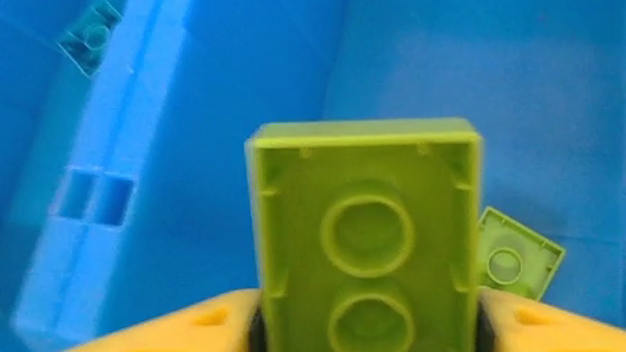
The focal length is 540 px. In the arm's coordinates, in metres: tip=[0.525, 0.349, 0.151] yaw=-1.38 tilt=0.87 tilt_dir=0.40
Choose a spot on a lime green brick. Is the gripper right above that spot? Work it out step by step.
Lime green brick: at (366, 262)
Going straight down, the gripper lands at: (373, 315)
Offset right in the image ≈ 0.002 m
Offset up in the image ≈ 0.007 m
Image right, in the arm's axes = (cos(yaw), sin(yaw)) = (cos(-1.38), sin(-1.38)) = (0.190, -0.982)
Image up, in the arm's axes = (-sin(yaw), cos(yaw)) = (0.982, 0.190)
Move = offset right × image right + offset up × image up = 0.002 × (0.190, -0.982) + 0.007 × (0.982, 0.190) = (0.007, -0.001) m
Target = tip + move = (0.525, 0.349) + (0.007, -0.001) = (0.532, 0.348) m
Length of the move = √(0.007² + (-0.001)²) = 0.007 m
Lined up (within 0.02 m)? 0.007 < 0.02, so yes
